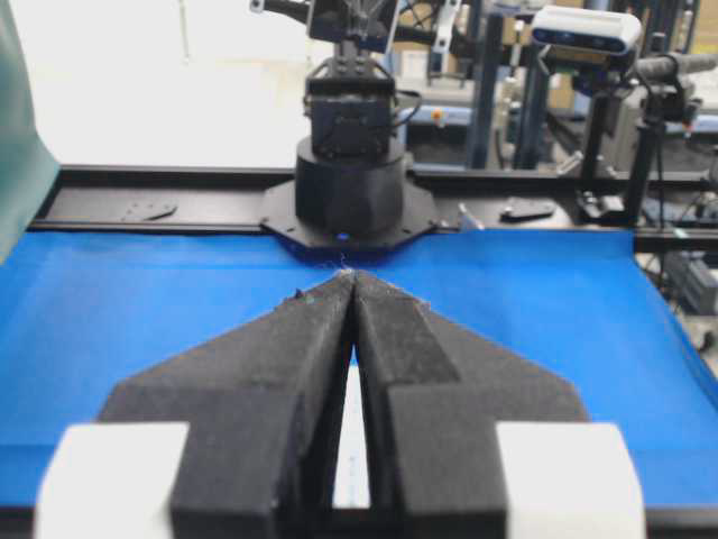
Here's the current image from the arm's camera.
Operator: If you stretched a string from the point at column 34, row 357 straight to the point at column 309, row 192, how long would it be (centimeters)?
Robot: Close to 32.3 cm.
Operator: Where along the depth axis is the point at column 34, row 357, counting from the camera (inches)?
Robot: That's 23.5 in.
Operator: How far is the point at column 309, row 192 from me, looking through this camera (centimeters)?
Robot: 77.3 cm.
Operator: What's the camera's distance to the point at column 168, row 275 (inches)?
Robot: 28.1 in.
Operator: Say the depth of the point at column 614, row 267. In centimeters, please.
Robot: Looks like 75.5 cm.
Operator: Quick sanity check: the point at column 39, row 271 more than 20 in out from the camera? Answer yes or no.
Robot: yes
